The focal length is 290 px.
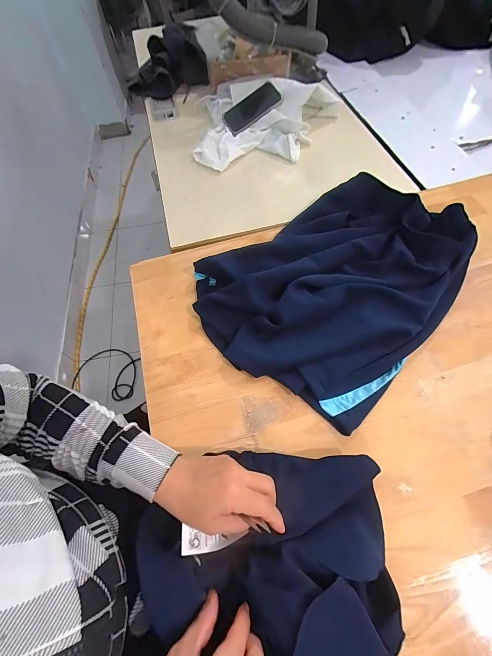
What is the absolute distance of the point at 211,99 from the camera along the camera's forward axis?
2.618 ft

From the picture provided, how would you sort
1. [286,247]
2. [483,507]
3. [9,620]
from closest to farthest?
[9,620] < [483,507] < [286,247]

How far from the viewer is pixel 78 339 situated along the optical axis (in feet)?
4.240

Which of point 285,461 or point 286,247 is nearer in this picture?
point 285,461

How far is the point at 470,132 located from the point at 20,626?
1.560m

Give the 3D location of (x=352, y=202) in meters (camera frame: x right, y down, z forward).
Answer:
(0.211, -0.248, 0.577)

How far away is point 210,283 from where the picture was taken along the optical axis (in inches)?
20.17

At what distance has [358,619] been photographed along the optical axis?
26.6 cm

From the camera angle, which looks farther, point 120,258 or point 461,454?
point 120,258

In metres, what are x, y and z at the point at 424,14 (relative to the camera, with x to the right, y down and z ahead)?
(0.538, -0.942, 0.877)

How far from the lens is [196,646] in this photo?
0.248m

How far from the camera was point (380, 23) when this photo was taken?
956mm

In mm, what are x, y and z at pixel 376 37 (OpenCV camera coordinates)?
(440, -974, 981)

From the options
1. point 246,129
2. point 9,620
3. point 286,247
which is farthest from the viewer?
point 246,129

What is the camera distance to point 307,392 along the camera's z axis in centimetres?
41.0

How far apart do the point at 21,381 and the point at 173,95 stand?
960 mm

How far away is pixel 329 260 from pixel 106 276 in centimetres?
126.1

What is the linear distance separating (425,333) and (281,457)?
281mm

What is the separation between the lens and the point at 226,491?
11.14 inches

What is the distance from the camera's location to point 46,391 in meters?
0.315

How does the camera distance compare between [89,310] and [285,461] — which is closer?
[285,461]

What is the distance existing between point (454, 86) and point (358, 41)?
0.360 metres

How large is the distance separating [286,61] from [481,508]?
3.621ft
